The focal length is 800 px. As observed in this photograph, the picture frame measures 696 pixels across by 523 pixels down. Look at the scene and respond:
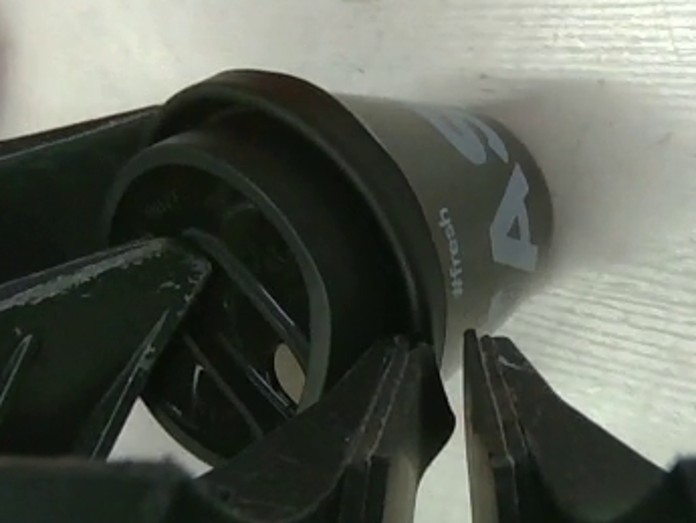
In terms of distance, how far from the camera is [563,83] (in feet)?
0.694

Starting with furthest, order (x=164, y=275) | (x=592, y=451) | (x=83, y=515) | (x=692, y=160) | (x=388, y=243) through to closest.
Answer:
(x=692, y=160)
(x=164, y=275)
(x=388, y=243)
(x=592, y=451)
(x=83, y=515)

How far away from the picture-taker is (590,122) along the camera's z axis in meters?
0.210

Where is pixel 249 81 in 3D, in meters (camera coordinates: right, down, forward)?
(-0.019, -0.035, 0.155)

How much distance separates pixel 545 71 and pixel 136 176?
0.116m

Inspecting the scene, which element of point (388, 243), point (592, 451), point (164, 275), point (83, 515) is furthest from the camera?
point (164, 275)

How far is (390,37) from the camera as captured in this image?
0.796 ft

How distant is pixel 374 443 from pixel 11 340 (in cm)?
10.1

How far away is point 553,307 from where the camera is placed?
9.05 inches

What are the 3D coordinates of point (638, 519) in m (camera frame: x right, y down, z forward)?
(0.013, 0.012, 0.036)

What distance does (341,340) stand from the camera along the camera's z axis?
0.465ft

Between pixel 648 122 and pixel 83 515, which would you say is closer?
pixel 83 515

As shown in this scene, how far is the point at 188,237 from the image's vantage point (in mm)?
164

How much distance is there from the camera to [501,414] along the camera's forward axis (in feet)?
0.309

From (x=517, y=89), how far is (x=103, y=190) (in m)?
0.113

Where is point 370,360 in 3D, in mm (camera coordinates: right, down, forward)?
(4, 14, 119)

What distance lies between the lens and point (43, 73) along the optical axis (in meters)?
0.355

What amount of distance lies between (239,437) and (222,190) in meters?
0.053

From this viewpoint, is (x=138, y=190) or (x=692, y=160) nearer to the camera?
(x=138, y=190)

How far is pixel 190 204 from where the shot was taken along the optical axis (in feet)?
0.529

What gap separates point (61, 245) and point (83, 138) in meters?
0.031

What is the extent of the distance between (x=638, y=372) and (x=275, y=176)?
129 mm
